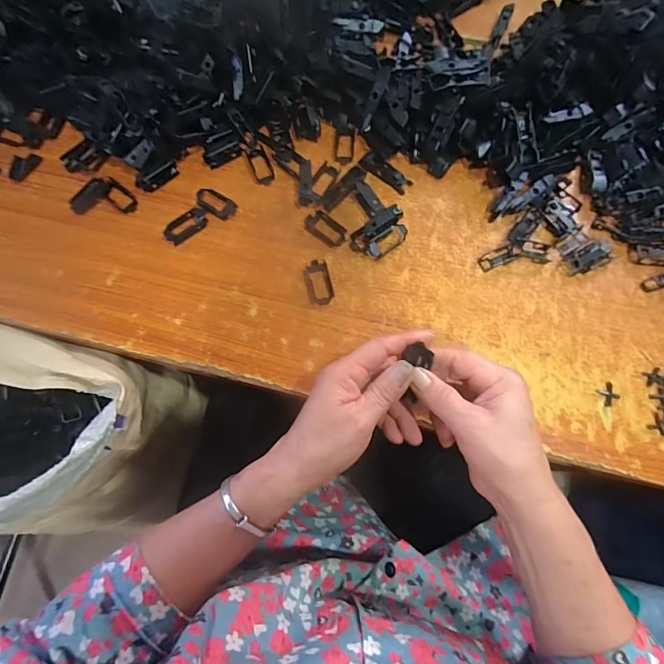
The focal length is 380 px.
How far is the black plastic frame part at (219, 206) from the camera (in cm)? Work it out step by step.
Edges: (196, 193), (235, 214)
Physical size ≈ 5.0 cm
Apparent size = √((235 - 196)² + (214 - 193)²) = 44 px
Depth = focal length × physical size / apparent size = 380 × 5.0 / 44 = 43.2 cm
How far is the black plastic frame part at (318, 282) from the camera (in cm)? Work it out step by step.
Edges: (312, 260), (324, 305)
Physical size ≈ 4.9 cm
Apparent size = √((324 - 312)² + (305 - 260)²) = 47 px
Depth = focal length × physical size / apparent size = 380 × 4.9 / 47 = 39.6 cm
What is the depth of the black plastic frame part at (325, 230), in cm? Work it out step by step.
Edges: (307, 215), (344, 243)
Physical size ≈ 5.0 cm
Apparent size = √((344 - 307)² + (243 - 215)²) = 46 px
Depth = focal length × physical size / apparent size = 380 × 5.0 / 46 = 41.3 cm
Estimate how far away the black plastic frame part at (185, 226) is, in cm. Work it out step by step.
Edges: (166, 240), (206, 212)
Physical size ≈ 5.3 cm
Apparent size = √((206 - 166)² + (240 - 212)²) = 49 px
Depth = focal length × physical size / apparent size = 380 × 5.3 / 49 = 41.1 cm
